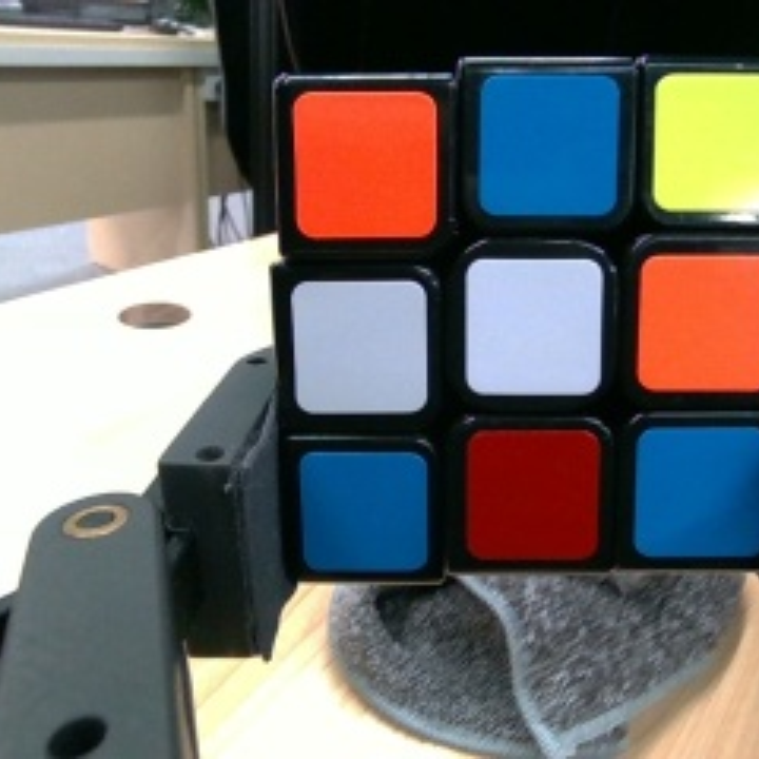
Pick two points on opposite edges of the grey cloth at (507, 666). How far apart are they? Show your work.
Actual size: about 12.9 cm
Edges: (340, 669), (704, 664)
Apparent size = sqrt((704 - 340)^2 + (669 - 664)^2) = 364 px
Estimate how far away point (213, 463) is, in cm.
7.3
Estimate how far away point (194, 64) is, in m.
1.694
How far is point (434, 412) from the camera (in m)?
0.084
